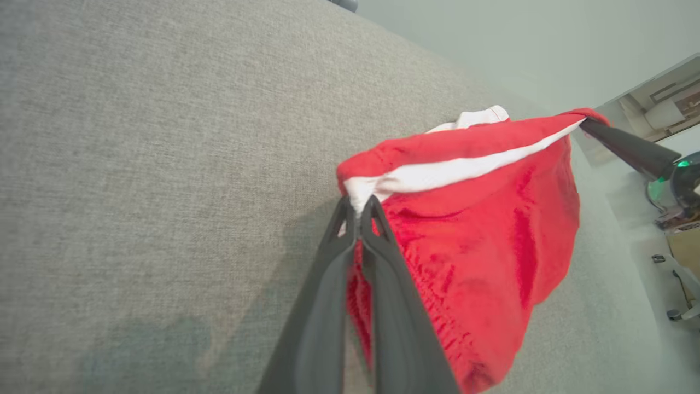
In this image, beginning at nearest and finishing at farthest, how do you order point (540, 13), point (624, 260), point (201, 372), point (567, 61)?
point (201, 372)
point (624, 260)
point (540, 13)
point (567, 61)

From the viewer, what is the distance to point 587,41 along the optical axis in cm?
68.1

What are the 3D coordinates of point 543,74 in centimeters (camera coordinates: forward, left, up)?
(78.2, -57.5, 34.0)

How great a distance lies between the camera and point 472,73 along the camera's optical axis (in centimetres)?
39.0

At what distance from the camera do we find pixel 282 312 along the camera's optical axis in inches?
5.07

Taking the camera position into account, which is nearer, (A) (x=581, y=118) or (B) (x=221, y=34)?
(B) (x=221, y=34)

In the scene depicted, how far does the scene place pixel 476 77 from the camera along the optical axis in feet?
1.271

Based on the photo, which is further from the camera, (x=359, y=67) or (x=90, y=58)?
(x=359, y=67)

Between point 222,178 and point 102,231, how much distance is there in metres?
0.054

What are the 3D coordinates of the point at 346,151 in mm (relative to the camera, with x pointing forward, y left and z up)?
(186, 3, 25)

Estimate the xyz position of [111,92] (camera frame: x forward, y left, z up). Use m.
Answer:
(0.129, 0.120, 0.048)

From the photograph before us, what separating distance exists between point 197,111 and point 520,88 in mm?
962

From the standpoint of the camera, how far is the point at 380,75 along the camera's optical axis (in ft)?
0.813

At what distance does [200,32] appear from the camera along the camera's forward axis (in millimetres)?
169

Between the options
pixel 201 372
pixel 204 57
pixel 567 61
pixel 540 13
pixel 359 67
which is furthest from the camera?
pixel 567 61

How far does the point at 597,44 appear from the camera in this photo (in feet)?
2.251

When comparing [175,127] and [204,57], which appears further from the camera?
[204,57]

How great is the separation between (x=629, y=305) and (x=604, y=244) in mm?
86

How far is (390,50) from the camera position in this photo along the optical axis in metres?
0.287

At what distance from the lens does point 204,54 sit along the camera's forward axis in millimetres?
163

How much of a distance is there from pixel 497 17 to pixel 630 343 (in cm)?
66.9

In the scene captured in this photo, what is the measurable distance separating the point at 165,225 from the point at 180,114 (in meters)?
0.061

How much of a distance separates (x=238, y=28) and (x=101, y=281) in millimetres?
174
